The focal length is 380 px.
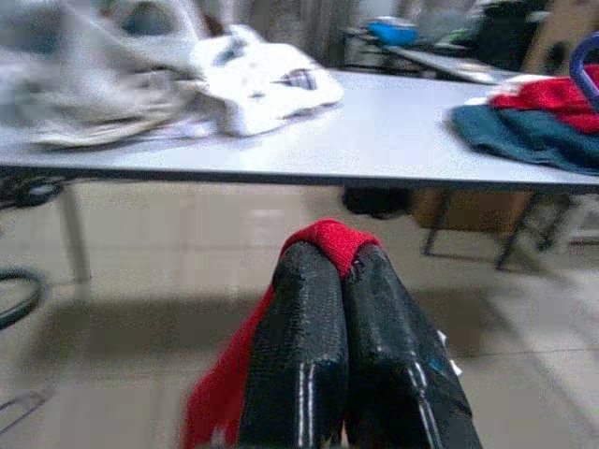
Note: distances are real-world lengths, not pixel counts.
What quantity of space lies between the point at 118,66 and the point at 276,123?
206 mm

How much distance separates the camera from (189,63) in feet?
1.610

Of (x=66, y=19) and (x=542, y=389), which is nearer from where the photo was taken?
(x=66, y=19)

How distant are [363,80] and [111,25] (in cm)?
55.7

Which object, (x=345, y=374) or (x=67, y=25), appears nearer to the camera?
(x=345, y=374)

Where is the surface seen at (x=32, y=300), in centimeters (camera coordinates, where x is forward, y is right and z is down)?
(107.2, -76.5, 21.8)

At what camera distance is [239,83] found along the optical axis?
518 millimetres

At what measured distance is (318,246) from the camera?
0.083 meters

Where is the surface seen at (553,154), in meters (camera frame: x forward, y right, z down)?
(0.557, 0.368, -0.102)

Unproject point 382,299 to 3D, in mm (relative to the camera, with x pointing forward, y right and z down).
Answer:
(67, 14, 13)

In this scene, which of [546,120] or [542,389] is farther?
[542,389]

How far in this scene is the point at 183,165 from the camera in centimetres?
43.0

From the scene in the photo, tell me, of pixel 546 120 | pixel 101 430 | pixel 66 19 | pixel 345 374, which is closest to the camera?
pixel 345 374

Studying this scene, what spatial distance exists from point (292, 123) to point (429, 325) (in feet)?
1.758

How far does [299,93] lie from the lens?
607mm

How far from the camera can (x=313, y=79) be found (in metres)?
0.660

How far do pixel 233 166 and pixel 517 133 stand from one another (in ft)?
1.472

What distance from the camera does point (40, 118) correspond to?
17.02 inches

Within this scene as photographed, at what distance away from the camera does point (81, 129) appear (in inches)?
16.47

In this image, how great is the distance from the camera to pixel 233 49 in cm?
57.1

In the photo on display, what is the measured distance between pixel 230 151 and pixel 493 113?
0.457 m

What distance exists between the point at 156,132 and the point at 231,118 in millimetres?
94

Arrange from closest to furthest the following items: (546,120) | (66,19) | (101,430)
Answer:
(66,19) < (546,120) < (101,430)
